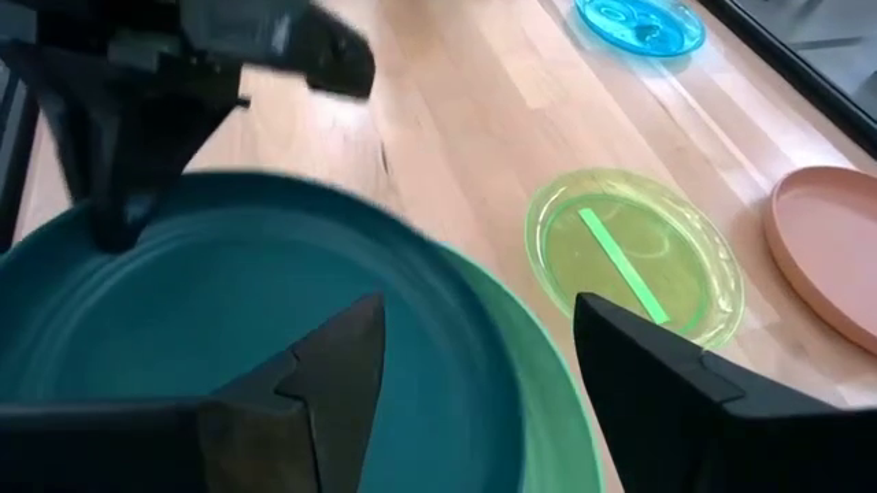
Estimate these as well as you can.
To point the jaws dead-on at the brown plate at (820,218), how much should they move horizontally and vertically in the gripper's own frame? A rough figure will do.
Right 32 cm, down 5 cm
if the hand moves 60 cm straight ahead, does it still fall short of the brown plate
No
